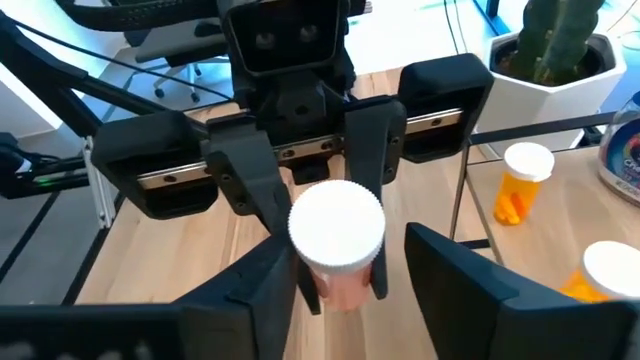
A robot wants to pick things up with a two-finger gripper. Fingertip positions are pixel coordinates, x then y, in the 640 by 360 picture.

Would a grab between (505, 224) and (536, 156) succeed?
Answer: Yes

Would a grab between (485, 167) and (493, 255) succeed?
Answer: No

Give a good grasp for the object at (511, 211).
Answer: [[481, 182], [557, 192]]

